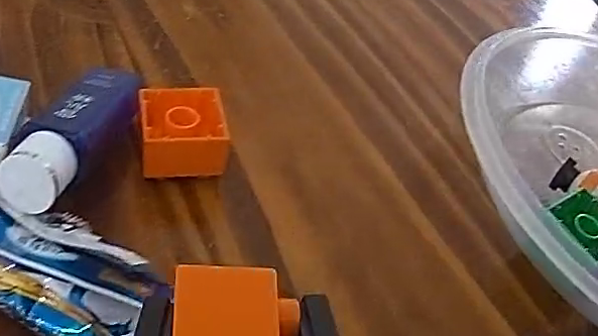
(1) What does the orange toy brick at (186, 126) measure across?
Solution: roughly 3.2 cm
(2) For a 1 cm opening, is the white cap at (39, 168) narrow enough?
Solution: no
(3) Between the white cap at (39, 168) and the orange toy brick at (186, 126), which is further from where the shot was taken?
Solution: The orange toy brick is further.
